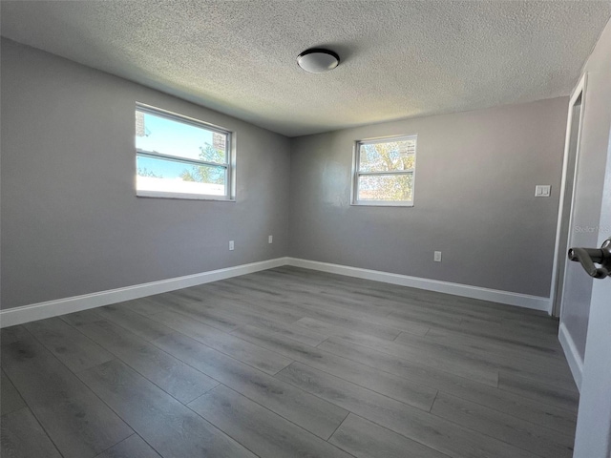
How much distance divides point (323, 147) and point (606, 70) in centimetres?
309

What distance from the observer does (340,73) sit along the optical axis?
7.85 feet

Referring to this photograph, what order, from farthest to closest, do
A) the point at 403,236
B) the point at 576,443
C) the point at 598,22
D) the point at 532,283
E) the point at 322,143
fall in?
the point at 322,143 > the point at 403,236 > the point at 532,283 > the point at 598,22 > the point at 576,443

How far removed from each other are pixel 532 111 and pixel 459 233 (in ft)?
4.75

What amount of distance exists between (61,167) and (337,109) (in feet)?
9.19

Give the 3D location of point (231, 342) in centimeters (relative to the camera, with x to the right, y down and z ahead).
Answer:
(-54, 82, 195)

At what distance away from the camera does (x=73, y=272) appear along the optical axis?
2.40 metres

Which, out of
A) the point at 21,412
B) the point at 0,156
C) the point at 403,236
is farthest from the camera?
the point at 403,236

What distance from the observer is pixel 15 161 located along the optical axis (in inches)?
81.7

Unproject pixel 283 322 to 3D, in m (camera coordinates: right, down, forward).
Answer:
(-0.19, 0.81, 2.31)

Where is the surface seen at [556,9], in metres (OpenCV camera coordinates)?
(1.45, -1.28, 1.56)

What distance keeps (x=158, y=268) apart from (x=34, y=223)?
1.10 m

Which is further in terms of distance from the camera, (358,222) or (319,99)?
(358,222)

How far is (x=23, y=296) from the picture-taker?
2.15 meters

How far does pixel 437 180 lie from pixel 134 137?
3.47 meters

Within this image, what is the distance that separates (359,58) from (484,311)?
8.72 ft

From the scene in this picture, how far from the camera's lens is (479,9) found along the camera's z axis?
5.21ft

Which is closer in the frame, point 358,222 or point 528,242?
point 528,242

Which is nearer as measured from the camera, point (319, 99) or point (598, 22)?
point (598, 22)

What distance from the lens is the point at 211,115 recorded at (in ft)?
11.2

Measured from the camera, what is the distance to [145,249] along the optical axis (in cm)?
288

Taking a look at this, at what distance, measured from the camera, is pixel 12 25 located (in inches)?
73.1

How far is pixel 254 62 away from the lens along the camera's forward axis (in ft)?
7.39
